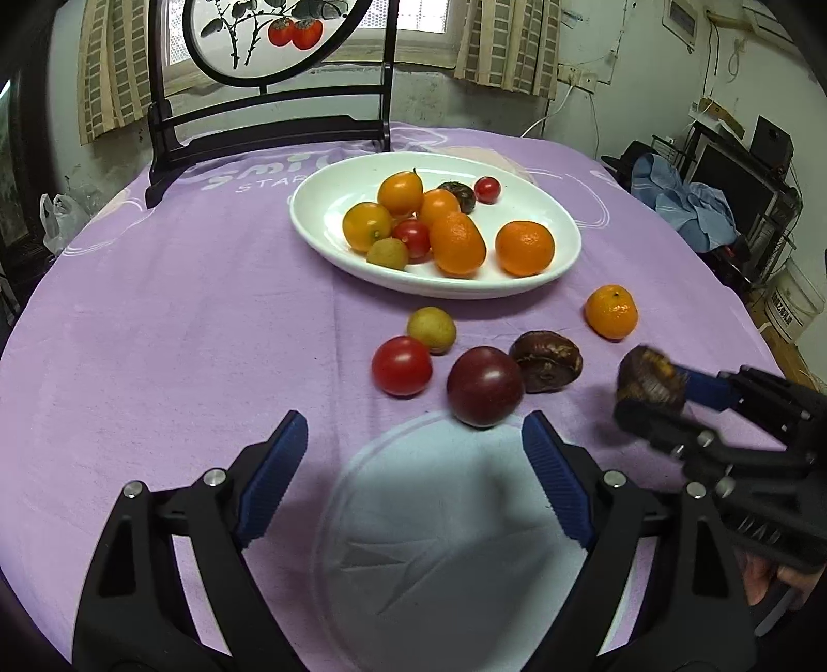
**To crop this photo so the small orange near (611, 311) stays in but the dark red plum is cut off, which side should I trim from, right or left?**
left

**After turning this image a quarter turn clockwise, is the small orange near (611, 311) above or below the dark red plum?**
below

